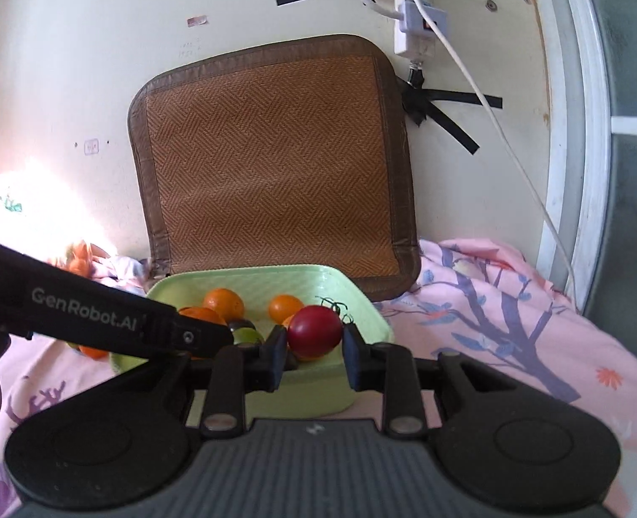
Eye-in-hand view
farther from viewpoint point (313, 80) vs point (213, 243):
Point (213, 243)
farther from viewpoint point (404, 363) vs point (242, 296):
Point (242, 296)
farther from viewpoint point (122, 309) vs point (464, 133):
Point (464, 133)
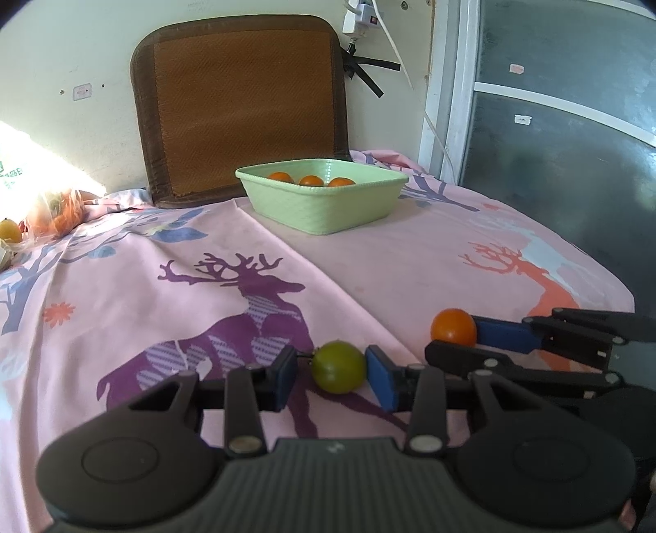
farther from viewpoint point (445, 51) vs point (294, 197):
Point (445, 51)
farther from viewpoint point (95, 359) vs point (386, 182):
Point (386, 182)
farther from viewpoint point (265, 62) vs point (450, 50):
Point (450, 50)
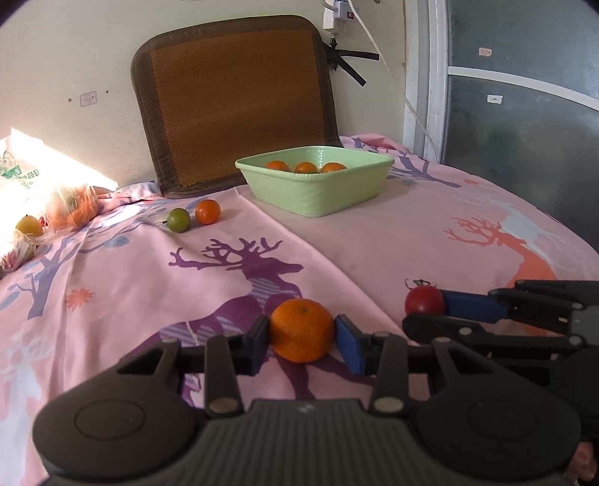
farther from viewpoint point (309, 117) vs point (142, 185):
Point (309, 117)
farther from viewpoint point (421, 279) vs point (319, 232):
Point (319, 232)
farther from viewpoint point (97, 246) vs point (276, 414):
Point (97, 246)
